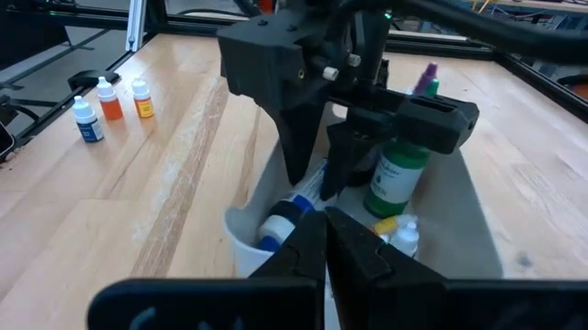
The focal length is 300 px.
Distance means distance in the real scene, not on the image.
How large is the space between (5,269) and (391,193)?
28.3cm

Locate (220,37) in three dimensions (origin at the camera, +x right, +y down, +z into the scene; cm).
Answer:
(-3.7, -6.4, 14.6)

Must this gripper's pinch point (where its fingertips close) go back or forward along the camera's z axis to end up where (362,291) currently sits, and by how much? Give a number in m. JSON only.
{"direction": "back", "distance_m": 0.045}

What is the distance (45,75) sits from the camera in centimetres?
219.5

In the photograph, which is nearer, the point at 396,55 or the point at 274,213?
the point at 274,213

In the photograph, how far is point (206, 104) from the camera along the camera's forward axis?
0.398 m

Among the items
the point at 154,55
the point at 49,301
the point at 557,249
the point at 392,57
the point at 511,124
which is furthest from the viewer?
the point at 392,57

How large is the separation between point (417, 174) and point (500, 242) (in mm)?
108

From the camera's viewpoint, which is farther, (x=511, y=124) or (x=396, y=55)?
(x=396, y=55)

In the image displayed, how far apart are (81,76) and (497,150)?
570 millimetres

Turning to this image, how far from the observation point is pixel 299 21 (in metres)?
0.161

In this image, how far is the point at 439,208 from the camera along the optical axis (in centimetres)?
24.0

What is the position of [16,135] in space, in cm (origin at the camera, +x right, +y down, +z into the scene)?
(-28.6, -3.2, 30.3)

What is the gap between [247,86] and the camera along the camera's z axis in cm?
15.1

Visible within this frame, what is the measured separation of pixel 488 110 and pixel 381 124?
14.88 inches

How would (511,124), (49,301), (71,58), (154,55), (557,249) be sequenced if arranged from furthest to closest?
(71,58) > (154,55) > (511,124) > (557,249) > (49,301)

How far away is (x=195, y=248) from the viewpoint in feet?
0.748

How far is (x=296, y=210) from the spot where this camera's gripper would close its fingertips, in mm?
101

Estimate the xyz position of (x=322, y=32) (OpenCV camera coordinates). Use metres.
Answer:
(0.014, -0.070, 0.155)

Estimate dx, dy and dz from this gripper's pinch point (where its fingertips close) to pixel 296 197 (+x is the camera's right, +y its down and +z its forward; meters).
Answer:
(-0.010, 0.004, 0.108)

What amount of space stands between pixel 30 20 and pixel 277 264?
806mm

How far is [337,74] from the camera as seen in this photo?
162 millimetres

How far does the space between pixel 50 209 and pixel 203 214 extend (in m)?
0.125

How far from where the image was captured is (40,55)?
2416mm

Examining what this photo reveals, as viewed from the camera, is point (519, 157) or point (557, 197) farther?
point (519, 157)

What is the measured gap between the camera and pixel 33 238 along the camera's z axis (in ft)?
0.731

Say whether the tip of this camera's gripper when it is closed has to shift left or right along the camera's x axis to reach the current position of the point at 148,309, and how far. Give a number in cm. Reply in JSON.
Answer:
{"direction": "left", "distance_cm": 2.8}
